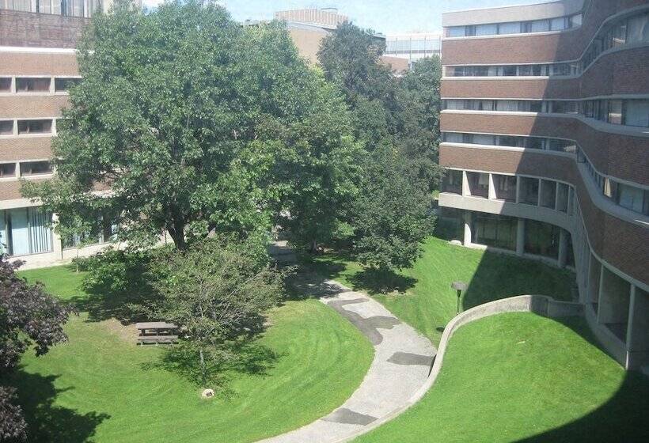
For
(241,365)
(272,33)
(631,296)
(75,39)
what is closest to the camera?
(631,296)

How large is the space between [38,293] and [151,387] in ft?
27.5

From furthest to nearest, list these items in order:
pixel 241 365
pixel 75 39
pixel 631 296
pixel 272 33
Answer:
pixel 75 39 → pixel 272 33 → pixel 241 365 → pixel 631 296

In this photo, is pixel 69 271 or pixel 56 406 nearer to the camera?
pixel 56 406

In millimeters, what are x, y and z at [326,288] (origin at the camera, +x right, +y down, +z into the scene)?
(105, 3543, 37531)

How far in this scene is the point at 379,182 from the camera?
3762cm

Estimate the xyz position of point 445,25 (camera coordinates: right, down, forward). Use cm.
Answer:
(885, -1426, 5159)

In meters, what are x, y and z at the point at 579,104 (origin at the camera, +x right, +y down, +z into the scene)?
(14.68, -6.76, 40.75)

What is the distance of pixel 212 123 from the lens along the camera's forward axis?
1099 inches

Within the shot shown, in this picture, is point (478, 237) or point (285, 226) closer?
point (285, 226)

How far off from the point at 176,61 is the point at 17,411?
16.4 meters

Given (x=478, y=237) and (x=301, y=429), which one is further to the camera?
(x=478, y=237)

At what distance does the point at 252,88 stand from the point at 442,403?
16464 millimetres

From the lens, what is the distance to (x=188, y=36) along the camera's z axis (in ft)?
93.9

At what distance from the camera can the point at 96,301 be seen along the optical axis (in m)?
33.1

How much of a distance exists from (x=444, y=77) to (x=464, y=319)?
28.4 metres

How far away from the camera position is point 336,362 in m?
26.7

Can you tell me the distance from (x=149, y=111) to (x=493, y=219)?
30.4 m

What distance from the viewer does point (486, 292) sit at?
130 feet

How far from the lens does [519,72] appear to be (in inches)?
1884

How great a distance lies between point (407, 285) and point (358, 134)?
21.2 m

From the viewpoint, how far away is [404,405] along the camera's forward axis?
68.1ft

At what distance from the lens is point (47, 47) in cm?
4556
